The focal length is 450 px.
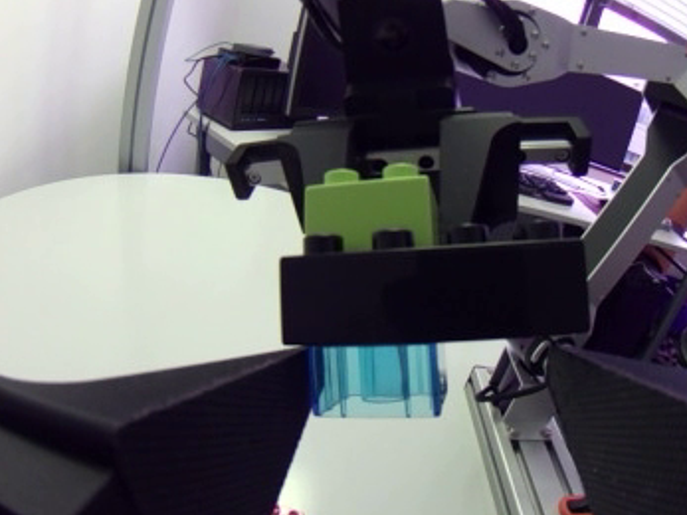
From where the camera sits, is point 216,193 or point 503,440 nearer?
point 503,440

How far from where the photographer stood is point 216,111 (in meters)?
1.316

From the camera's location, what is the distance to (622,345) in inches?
63.84

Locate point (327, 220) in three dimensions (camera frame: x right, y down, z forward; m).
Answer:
(-0.004, -0.009, 0.108)

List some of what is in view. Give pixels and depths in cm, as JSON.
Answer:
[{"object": "black brick", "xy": [434, 288], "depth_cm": 8.6}]

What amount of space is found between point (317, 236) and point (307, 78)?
1195mm

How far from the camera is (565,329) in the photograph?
0.079 metres

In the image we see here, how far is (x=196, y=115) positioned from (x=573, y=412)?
1.478m

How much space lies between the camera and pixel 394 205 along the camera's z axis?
0.105 m

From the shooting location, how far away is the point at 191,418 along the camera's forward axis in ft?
0.222

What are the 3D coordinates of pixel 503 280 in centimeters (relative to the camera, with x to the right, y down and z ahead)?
(3.1, 0.5, 8.2)

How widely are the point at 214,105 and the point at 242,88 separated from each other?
0.121m

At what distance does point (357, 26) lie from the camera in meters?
0.167

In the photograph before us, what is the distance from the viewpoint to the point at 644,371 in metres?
0.069

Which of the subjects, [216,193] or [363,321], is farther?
[216,193]

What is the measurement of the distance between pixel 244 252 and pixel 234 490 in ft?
2.136

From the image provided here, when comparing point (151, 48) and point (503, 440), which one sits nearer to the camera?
point (503, 440)

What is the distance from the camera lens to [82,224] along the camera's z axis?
2.195 feet
